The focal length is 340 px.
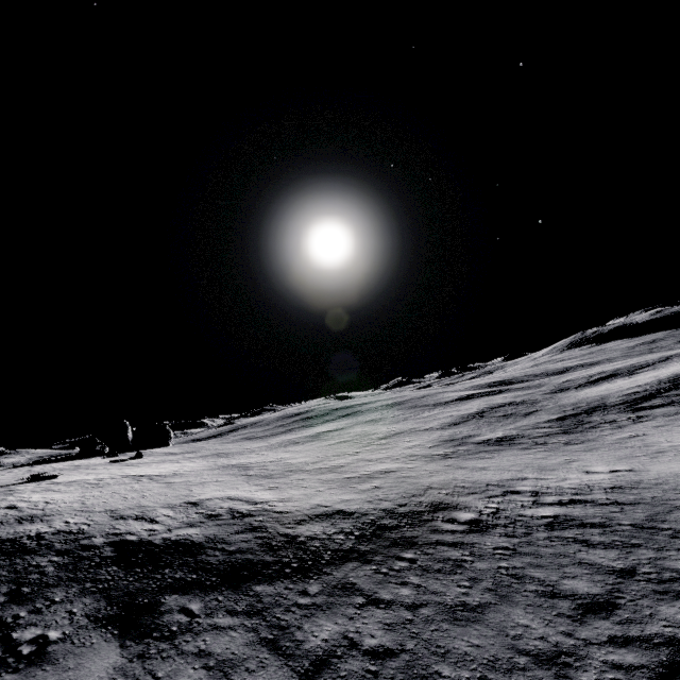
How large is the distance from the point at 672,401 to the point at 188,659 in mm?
39735

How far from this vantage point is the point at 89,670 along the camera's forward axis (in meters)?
10.3

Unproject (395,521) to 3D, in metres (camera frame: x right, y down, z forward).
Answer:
(2.90, 9.42, 17.69)

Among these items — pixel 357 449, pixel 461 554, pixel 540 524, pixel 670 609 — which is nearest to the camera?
pixel 670 609

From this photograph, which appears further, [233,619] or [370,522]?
[370,522]

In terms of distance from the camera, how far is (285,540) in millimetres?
17141

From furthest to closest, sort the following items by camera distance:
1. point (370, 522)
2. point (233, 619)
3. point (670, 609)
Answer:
point (370, 522), point (233, 619), point (670, 609)

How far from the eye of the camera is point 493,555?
13.2 m

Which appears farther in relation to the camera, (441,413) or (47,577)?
(441,413)

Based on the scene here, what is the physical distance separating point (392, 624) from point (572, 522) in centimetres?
907

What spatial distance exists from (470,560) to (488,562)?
2.19ft

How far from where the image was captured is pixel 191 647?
35.6 feet

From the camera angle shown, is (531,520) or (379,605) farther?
(531,520)

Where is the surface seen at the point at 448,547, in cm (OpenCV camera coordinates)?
(460, 877, 1435)

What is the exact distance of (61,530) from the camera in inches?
763

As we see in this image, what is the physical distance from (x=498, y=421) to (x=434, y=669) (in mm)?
34403

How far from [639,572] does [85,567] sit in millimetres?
22167

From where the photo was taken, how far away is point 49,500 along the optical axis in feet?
79.8

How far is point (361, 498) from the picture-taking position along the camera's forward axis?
21.6m

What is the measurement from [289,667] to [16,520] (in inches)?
840

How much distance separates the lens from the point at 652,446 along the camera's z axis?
69.6 feet

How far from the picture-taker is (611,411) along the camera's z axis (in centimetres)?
3228

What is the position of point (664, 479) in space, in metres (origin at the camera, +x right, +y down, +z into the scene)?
(15.68, 6.75, 16.42)
